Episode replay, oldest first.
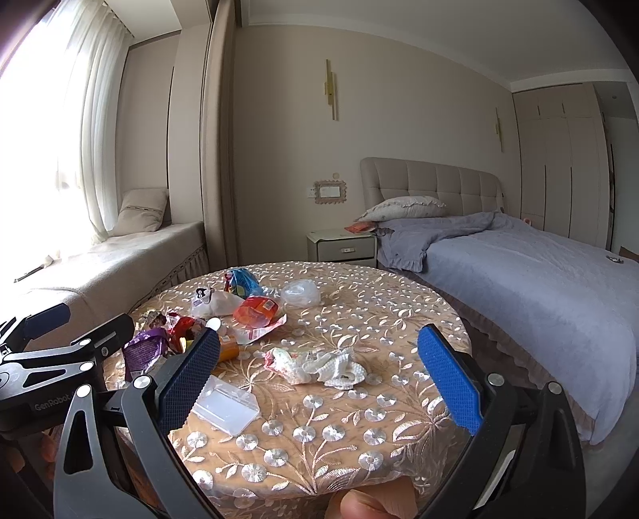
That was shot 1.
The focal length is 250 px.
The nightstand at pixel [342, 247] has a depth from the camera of one hundred seventy-eight centimetres.
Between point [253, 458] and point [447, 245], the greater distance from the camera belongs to point [447, 245].
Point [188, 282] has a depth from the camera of sixty-nine centimetres.
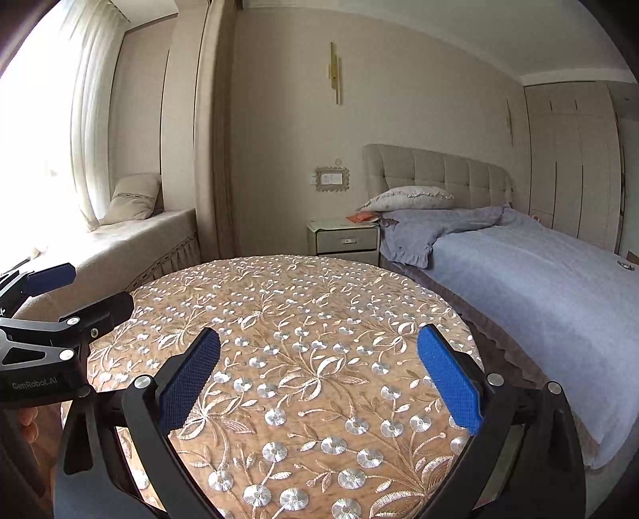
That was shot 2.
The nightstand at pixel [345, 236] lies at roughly one hundred sixty-eight centimetres from the camera.
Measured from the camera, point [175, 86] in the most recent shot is one hundred seven centimetres away.
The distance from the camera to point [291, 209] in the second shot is one hundred eighty-nine centimetres.
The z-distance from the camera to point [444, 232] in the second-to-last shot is one hundred thirty-four centimetres.
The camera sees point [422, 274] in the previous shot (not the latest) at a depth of one hundred thirty centimetres.
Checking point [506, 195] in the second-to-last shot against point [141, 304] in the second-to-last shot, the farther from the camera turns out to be point [506, 195] in the second-to-last shot.
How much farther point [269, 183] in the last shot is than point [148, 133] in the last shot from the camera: sixty-two centimetres.
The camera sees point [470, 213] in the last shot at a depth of one hundred fifty-four centimetres.
